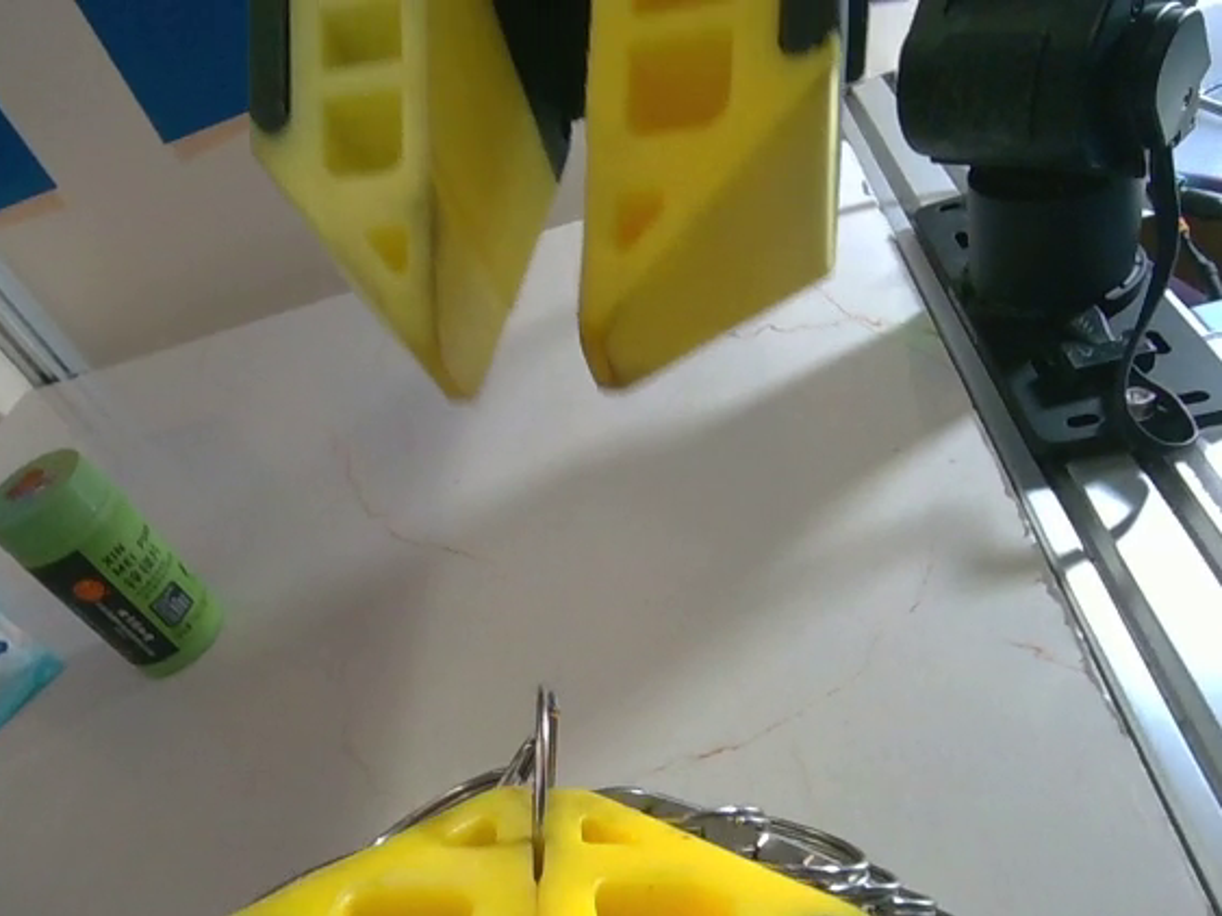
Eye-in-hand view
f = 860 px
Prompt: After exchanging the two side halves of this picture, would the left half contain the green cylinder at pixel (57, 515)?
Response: no

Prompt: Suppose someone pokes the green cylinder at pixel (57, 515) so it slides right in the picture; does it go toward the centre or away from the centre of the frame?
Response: toward the centre

